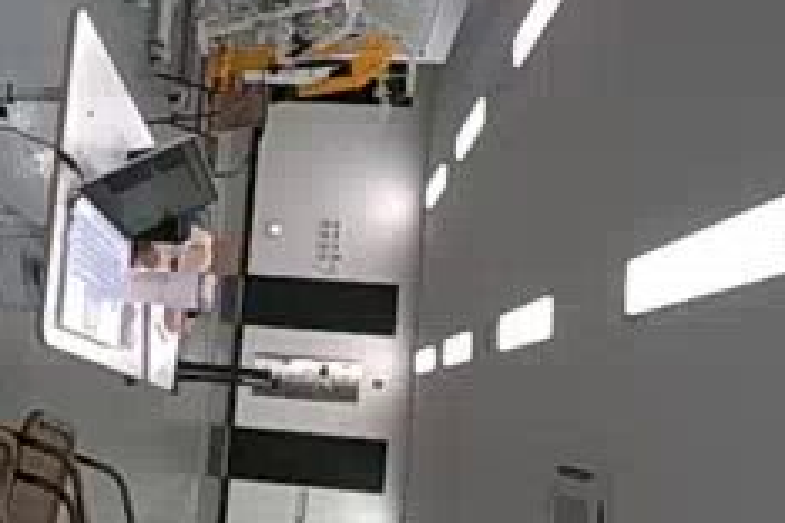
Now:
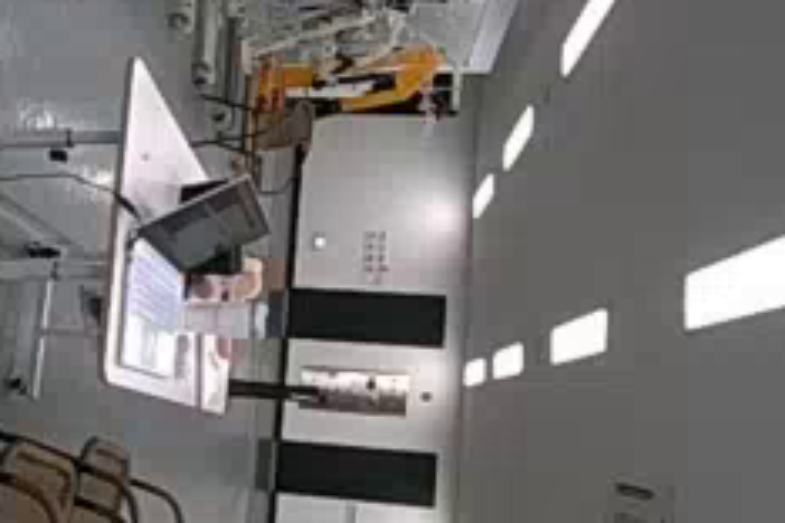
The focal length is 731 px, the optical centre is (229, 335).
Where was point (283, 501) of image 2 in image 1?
[235, 487]
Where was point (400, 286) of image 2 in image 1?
[354, 275]
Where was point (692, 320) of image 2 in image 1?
[632, 306]
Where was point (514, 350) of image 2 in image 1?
[464, 337]
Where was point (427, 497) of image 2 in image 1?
[377, 484]
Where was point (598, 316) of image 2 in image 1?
[544, 303]
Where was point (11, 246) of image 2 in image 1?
out of view
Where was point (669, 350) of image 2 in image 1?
[610, 336]
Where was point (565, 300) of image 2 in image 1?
[513, 287]
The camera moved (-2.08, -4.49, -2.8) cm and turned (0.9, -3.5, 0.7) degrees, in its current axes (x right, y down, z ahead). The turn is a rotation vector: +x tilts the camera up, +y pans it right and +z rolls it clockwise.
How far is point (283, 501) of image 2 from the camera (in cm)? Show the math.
In image 1: (235, 487)
Lens distortion: small
Corrected for the turn = (235, 487) rotated by (-0.9, 3.5, -0.7) degrees = (282, 499)
Disparity in y = 499 − 501 = -2 px, too small to triangulate
Depth ≈ 989.7 cm
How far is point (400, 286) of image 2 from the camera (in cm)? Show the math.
In image 1: (354, 275)
Lens distortion: small
Corrected for the turn = (354, 275) rotated by (-0.9, 3.5, -0.7) degrees = (400, 284)
Disparity in y = 284 − 286 = -2 px, too small to triangulate
Depth ≈ 899.4 cm
